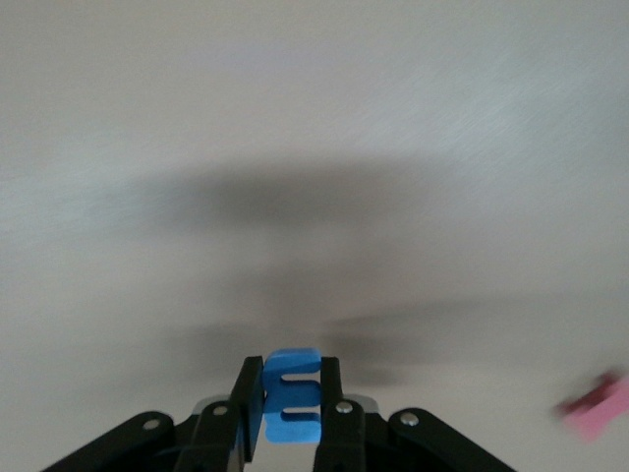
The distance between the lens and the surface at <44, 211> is 7.4 inches.
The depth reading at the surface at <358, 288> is 6.9 inches.
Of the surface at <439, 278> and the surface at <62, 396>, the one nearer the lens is the surface at <439, 278>.
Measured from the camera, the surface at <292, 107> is 6.5 inches away.
